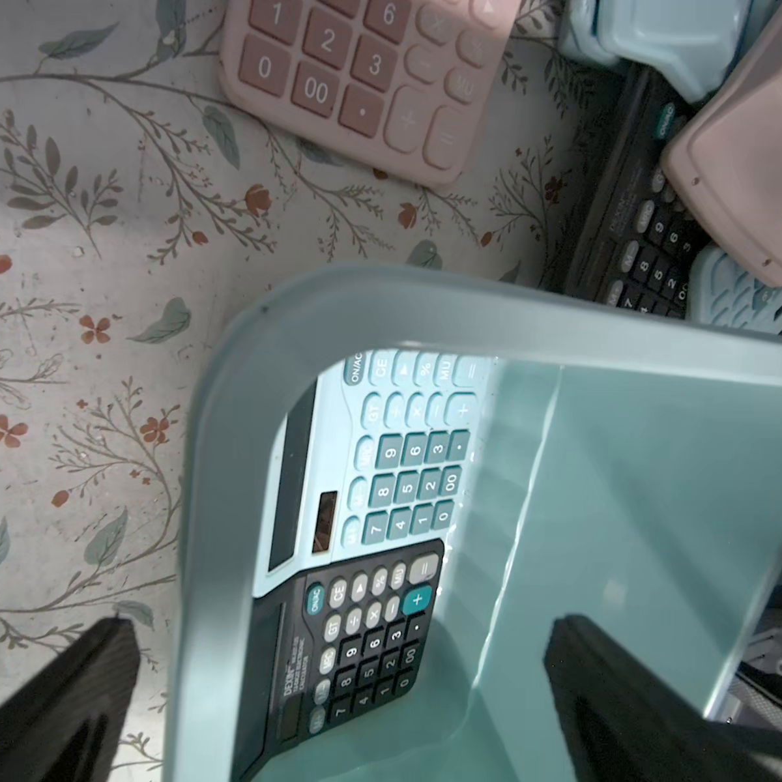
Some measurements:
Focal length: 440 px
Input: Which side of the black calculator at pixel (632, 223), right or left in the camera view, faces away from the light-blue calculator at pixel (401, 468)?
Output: Right
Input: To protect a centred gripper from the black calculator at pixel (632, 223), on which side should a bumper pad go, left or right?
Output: Right
